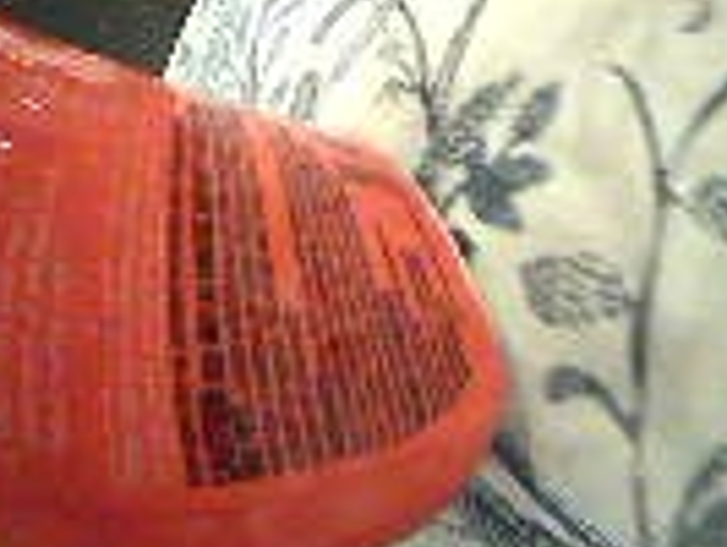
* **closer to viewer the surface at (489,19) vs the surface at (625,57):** surface at (625,57)
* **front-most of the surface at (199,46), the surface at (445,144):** surface at (445,144)
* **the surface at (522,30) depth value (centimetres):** 7.6
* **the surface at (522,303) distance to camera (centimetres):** 8.0
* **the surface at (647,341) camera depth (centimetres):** 6.0
